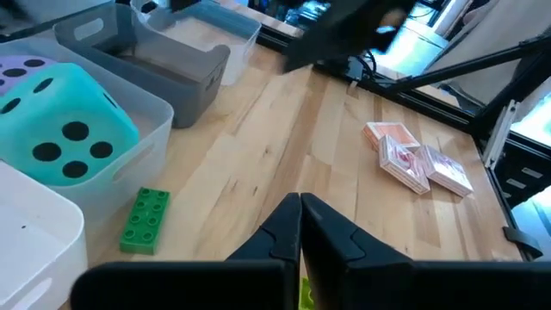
- I need the actual distance from pixel column 373, row 226 to pixel column 482, row 164, not the on-screen one. [centimeters]
- I get 36.6 centimeters.
- Depth estimate for pixel column 344, row 164, please. [centimeters]
- Looks like 44.8 centimeters.
- Is pixel column 313, row 114 more distant from the camera than 29 centimeters? Answer yes or no.
- yes
- If you measured from the camera, would pixel column 486, row 161 or pixel column 140, row 154 be closer?
- I'd say pixel column 140, row 154.
- In this image, is pixel column 127, row 50 over 60 centimeters away from the camera? Answer yes or no.
- no
